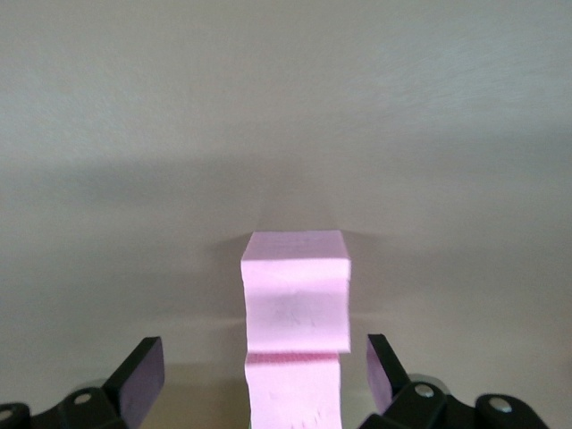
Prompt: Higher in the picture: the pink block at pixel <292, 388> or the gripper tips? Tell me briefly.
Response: The gripper tips are higher in the picture.

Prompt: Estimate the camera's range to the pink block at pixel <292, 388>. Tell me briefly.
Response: Close to 22.0 cm.

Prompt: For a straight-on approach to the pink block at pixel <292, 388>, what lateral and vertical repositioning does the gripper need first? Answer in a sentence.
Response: Go 1.4 cm to the right and 5.6 cm down.

